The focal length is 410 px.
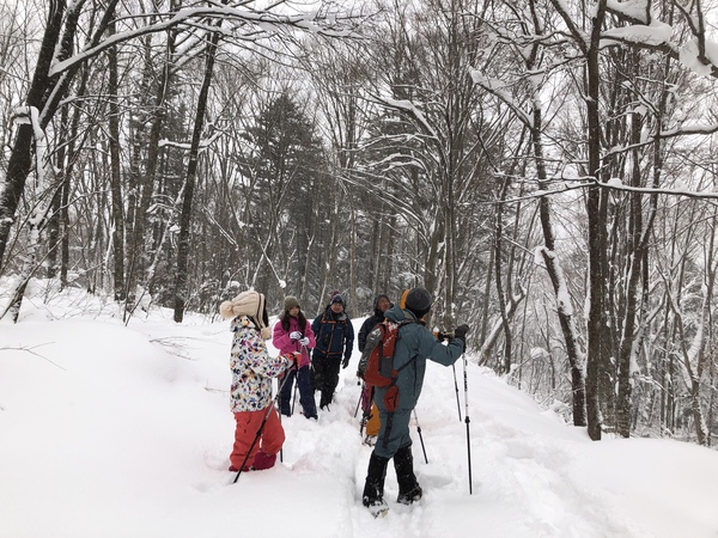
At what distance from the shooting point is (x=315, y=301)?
102 ft

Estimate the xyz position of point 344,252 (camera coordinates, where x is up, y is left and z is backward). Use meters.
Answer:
(1.14, 1.05, -29.03)

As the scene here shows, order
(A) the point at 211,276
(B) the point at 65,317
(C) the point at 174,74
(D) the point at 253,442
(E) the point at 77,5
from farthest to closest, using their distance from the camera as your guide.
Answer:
(A) the point at 211,276 → (C) the point at 174,74 → (B) the point at 65,317 → (E) the point at 77,5 → (D) the point at 253,442

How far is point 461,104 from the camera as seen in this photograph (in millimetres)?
9312

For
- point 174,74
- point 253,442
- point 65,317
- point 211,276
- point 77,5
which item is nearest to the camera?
point 253,442

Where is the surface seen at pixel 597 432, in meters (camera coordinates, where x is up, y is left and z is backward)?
(-2.32, -3.39, -5.85)

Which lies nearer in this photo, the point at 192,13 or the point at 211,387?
the point at 192,13

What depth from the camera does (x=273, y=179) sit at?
22531mm

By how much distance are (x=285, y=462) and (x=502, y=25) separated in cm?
662

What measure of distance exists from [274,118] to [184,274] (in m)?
13.0

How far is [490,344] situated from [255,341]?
12.5 metres

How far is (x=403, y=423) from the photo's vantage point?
146 inches

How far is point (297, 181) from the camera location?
25.4m

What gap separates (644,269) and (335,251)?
1342 cm

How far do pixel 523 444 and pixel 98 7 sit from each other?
7.95m

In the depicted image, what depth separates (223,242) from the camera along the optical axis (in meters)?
20.1

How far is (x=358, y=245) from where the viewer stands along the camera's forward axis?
1133 inches

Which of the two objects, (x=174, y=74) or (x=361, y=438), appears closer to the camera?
(x=361, y=438)

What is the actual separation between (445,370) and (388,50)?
7837 millimetres

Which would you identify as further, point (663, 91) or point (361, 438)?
point (663, 91)

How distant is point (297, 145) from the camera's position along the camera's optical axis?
70.4ft

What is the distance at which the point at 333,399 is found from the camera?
7.17m

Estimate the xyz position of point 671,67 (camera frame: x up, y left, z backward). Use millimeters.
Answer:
(3884, -6028, -7934)
